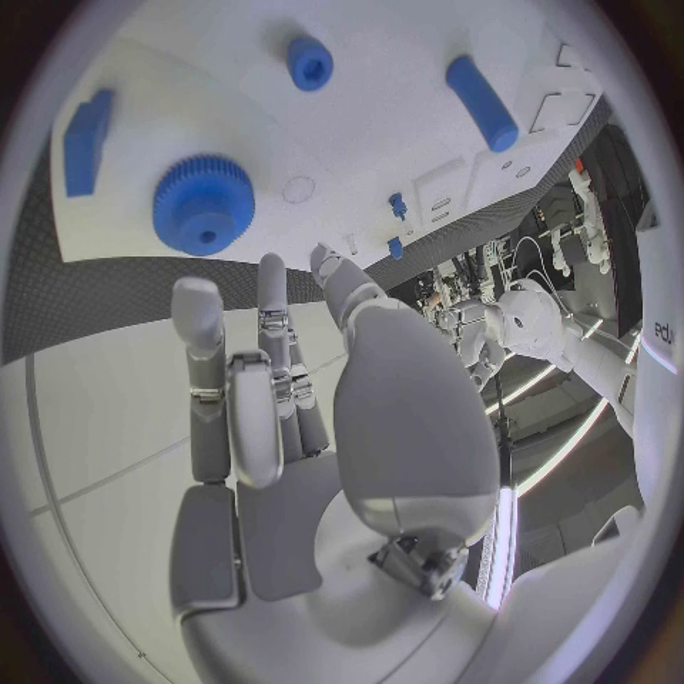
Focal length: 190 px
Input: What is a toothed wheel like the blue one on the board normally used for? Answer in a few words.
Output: Transmitting rotation between machine parts
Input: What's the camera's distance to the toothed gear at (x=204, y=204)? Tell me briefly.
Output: 7 cm from the camera.
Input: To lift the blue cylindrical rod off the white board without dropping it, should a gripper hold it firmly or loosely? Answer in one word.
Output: Firmly
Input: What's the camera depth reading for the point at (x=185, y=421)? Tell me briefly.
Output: Somewhere near 93 cm.
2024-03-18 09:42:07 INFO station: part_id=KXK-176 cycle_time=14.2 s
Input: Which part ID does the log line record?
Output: The log line records the part ID KXK-176.
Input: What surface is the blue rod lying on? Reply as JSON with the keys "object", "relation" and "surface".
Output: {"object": "blue rod", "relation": "on", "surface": "white board"}
